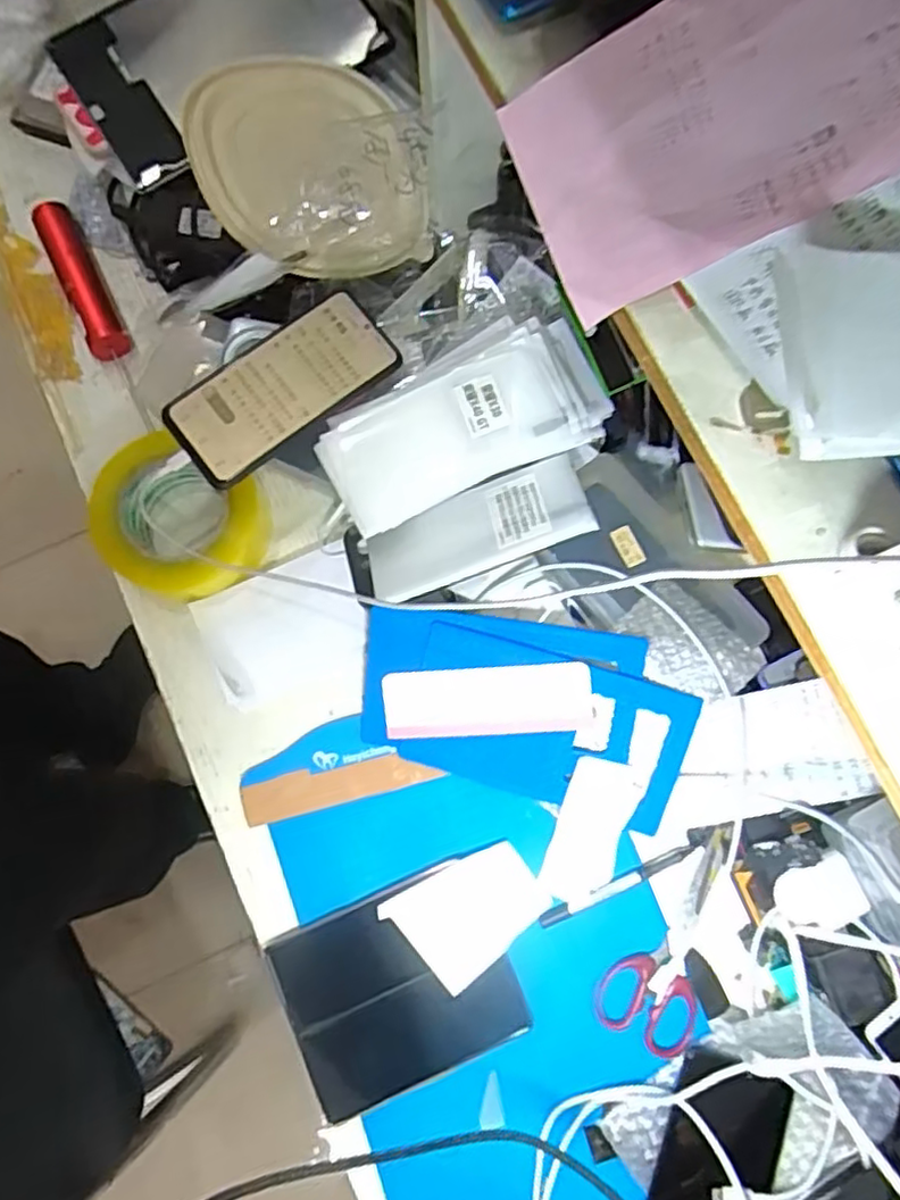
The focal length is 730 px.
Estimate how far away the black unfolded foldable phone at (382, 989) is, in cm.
52.0
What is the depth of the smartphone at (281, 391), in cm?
52.7
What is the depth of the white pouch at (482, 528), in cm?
53.3
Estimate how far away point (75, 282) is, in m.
0.609
